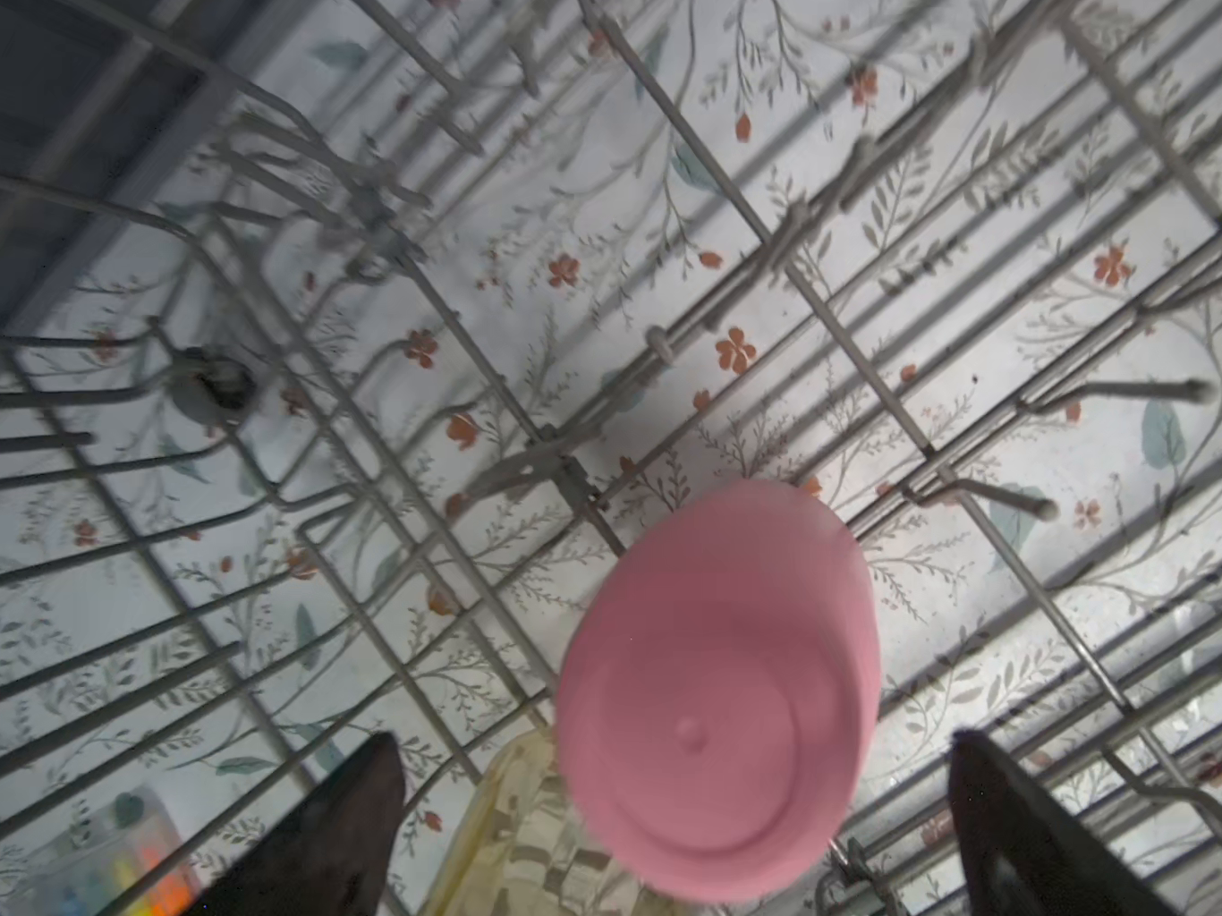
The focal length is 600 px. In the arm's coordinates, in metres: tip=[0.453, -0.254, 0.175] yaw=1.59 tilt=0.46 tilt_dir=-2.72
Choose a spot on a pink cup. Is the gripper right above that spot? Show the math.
Pink cup: at (724, 665)
Going straight down, the gripper lands at: (688, 709)
Offset right in the picture ≈ 0.006 m
Offset up in the picture ≈ 0.009 m
Picture right, in the arm's axes = (cos(yaw), sin(yaw)) = (cos(1.59), sin(1.59)) = (-0.019, 1.000)
Picture up, in the arm's axes = (-sin(yaw), cos(yaw)) = (-1.000, -0.019)
Move = offset right × picture right + offset up × picture up = 0.006 × (-0.019, 1.000) + 0.009 × (-1.000, -0.019) = (-0.009, 0.006) m
Goal = tip + move = (0.453, -0.254) + (-0.009, 0.006) = (0.444, -0.248) m
Length of the move = √((-0.009)² + 0.006²) = 0.011 m
Lined up (within 0.02 m)? 0.011 < 0.02, so yes
